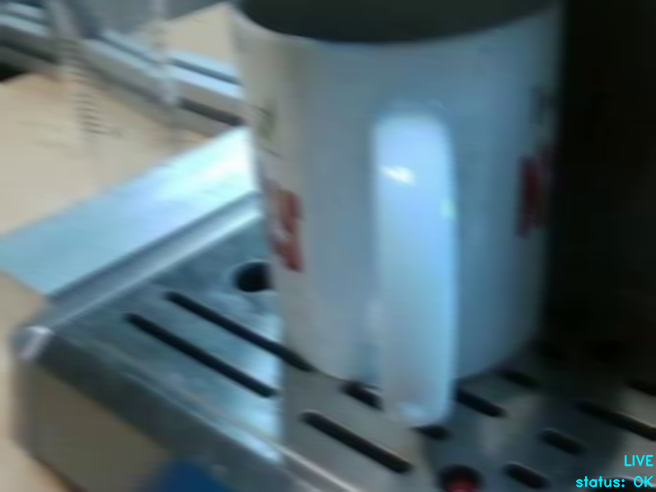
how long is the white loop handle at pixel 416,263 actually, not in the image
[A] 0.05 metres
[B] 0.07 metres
[B]
